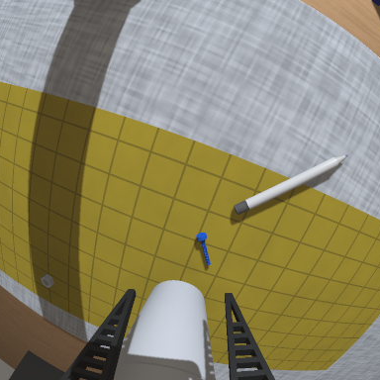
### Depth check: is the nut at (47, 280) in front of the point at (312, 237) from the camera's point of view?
No

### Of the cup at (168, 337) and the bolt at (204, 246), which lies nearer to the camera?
The cup

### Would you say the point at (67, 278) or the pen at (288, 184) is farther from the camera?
The point at (67, 278)

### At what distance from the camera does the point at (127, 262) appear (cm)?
Roughly 22.9 centimeters

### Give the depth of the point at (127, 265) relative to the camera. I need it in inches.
Roughly 9.1 inches

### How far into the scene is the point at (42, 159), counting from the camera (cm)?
Roughly 20.9 centimeters

